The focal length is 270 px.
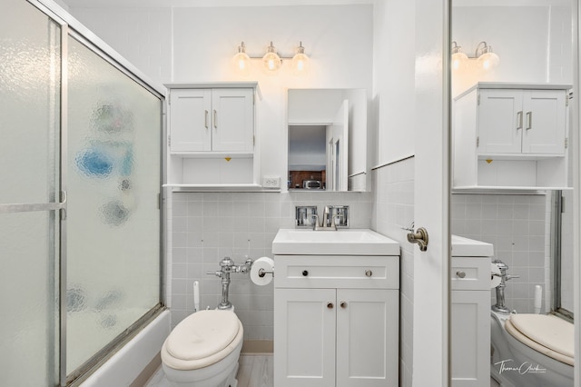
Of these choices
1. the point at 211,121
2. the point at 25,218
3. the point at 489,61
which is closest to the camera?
the point at 489,61

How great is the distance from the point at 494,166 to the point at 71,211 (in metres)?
1.50

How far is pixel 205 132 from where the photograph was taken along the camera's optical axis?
5.73 ft

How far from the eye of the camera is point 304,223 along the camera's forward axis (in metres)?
1.91

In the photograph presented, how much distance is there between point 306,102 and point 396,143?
28.7 inches

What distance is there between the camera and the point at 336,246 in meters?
1.35

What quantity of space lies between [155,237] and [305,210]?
1.06 meters

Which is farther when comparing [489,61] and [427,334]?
[427,334]

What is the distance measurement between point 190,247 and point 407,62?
69.6 inches

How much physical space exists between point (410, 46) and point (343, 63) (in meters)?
0.74

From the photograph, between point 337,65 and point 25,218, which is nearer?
point 25,218

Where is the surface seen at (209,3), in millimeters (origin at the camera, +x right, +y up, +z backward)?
(-576, 1347, -1880)

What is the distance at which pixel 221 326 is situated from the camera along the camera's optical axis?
1.40 m

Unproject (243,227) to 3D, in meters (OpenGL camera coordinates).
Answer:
(-0.34, -0.25, -1.91)

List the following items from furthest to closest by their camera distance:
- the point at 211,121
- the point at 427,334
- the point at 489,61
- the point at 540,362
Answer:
the point at 211,121, the point at 427,334, the point at 489,61, the point at 540,362

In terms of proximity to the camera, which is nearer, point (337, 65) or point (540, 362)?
point (540, 362)

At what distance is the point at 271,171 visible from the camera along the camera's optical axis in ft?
6.37

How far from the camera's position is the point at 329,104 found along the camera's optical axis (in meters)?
1.85

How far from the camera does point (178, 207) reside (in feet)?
6.32

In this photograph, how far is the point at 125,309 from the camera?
153 centimetres

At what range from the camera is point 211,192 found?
1918mm

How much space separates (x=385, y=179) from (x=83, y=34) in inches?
65.9

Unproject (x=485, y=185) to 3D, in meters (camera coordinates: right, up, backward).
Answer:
(0.39, 0.02, -0.53)
